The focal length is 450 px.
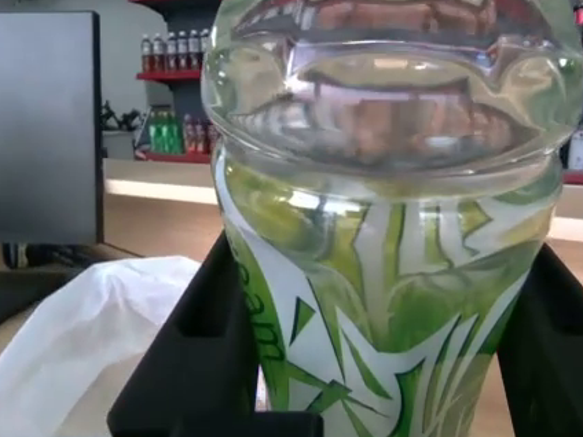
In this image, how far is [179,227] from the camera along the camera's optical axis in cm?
67.6

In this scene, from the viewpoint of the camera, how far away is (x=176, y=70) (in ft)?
5.314

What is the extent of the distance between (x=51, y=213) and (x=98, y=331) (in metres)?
0.245

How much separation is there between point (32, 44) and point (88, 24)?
0.084 metres

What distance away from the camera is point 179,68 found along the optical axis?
1633 millimetres

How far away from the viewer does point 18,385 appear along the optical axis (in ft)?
1.173

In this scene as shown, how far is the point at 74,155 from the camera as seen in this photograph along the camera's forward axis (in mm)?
584

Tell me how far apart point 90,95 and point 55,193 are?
0.130 meters

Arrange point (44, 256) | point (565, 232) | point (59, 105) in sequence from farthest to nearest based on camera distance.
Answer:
point (44, 256)
point (59, 105)
point (565, 232)

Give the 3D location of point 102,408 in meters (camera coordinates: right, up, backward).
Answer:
(-0.162, -0.165, -0.406)

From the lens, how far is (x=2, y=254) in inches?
30.28

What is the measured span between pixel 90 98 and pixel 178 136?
1.154 m

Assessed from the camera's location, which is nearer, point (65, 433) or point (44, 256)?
point (65, 433)

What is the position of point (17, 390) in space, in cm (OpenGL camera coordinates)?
(-20.2, -12.9, -35.5)

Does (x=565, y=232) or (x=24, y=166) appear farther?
(x=24, y=166)

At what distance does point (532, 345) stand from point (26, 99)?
670 mm

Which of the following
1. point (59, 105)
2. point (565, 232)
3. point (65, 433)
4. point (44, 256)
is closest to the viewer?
point (565, 232)

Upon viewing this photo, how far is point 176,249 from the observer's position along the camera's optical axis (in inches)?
27.37

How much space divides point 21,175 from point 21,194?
2.5cm

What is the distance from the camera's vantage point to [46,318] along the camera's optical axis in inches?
15.21

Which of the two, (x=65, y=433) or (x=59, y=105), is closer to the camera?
(x=65, y=433)

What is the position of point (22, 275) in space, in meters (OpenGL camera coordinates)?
(-0.408, -0.087, -0.731)

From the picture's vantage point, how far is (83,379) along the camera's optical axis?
41.0cm
